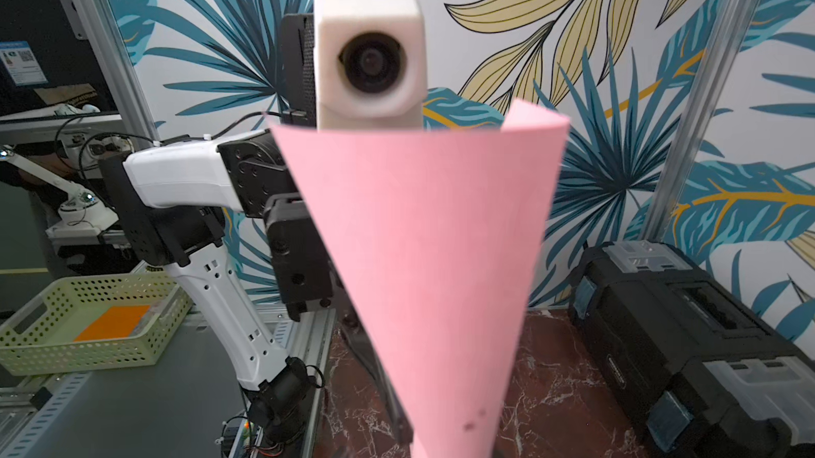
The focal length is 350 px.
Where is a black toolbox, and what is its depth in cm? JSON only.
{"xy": [752, 433], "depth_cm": 39.8}
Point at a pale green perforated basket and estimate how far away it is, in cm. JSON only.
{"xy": [32, 347], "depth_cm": 65.5}
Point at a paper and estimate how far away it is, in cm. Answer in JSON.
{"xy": [430, 205], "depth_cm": 4.5}
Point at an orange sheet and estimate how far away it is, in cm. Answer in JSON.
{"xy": [118, 321], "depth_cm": 80.9}
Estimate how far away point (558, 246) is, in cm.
80.6
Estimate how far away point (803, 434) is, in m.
0.39
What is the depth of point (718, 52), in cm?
58.5
